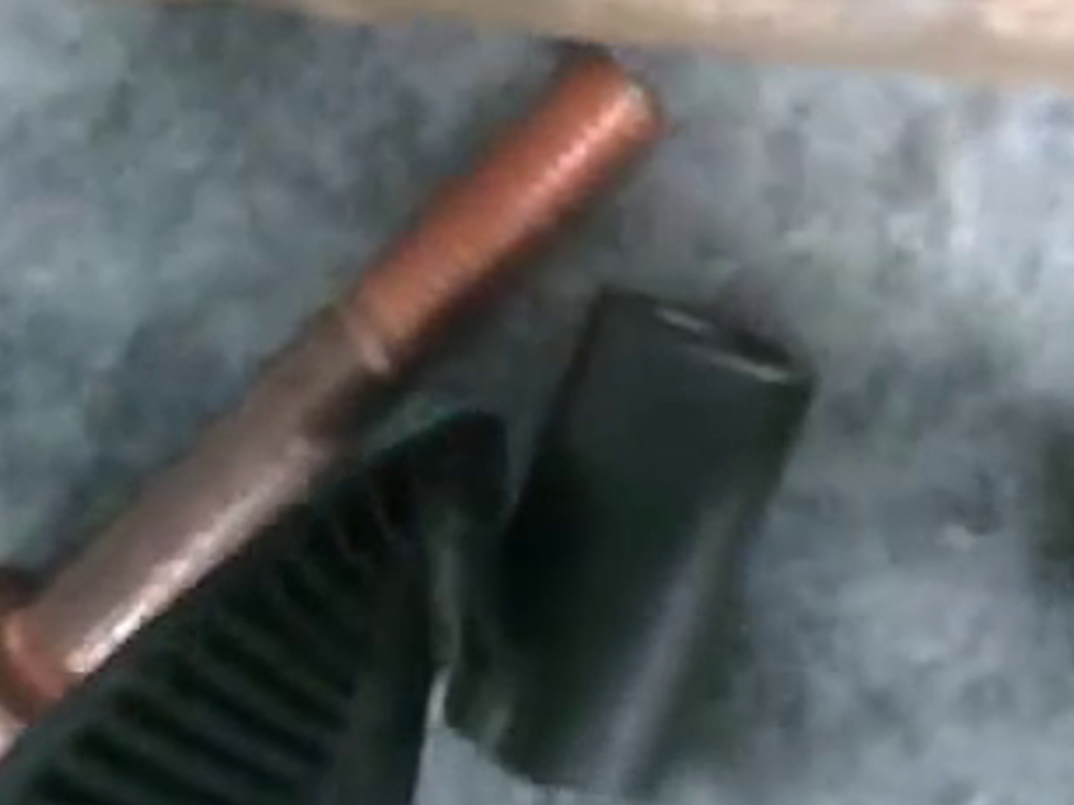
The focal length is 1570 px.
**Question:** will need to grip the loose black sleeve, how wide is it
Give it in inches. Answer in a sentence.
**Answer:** A gripper closing on the loose black sleeve needs an opening of about 0.7 inches.

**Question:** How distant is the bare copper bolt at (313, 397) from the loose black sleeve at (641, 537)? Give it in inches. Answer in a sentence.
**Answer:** The estimated distance from the bare copper bolt to the loose black sleeve is 1.1 inches.

